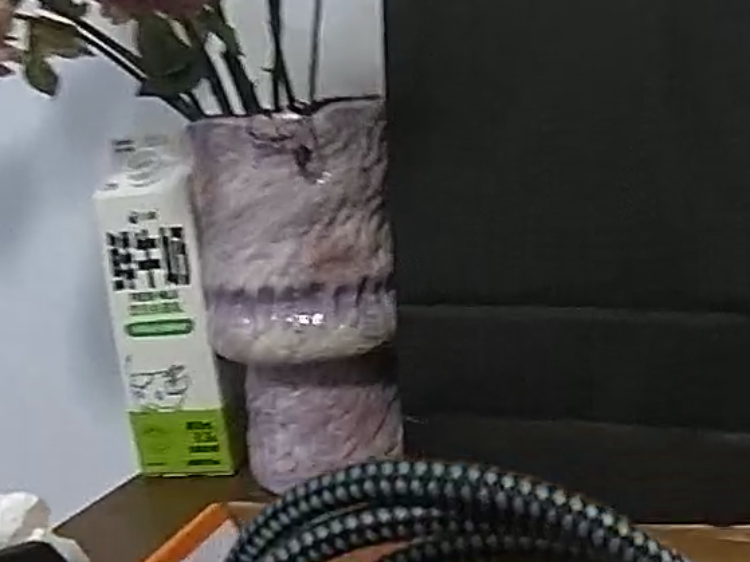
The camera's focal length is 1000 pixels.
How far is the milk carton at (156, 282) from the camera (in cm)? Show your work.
True size ≈ 23.6 cm
Edge pixels: (131, 141), (191, 473)
Apparent size = √((191 - 131)² + (473 - 141)²) = 337 px
Depth = focal length · true size / apparent size = 1000 · 23.6 / 337 = 70.0 cm
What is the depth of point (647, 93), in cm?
48.7
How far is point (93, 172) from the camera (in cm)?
77.0
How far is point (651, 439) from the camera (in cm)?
53.0
